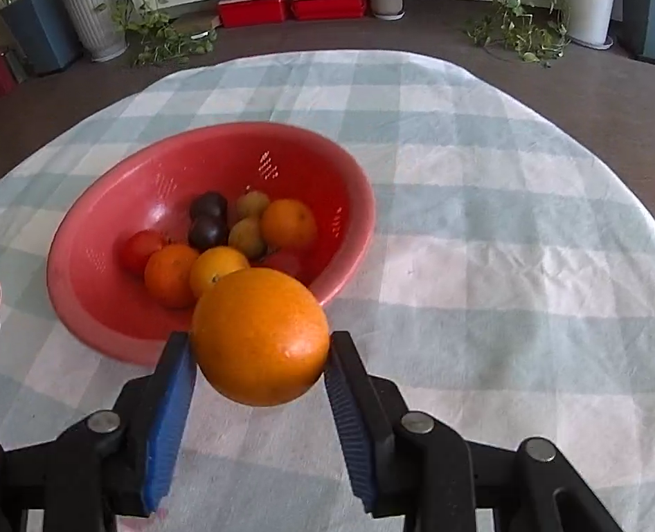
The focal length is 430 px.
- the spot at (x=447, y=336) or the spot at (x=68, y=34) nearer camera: spot at (x=447, y=336)
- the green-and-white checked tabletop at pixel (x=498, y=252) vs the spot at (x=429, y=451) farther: green-and-white checked tabletop at pixel (x=498, y=252)
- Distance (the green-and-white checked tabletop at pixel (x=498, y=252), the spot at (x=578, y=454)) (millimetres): 139
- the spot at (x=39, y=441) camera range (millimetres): 200
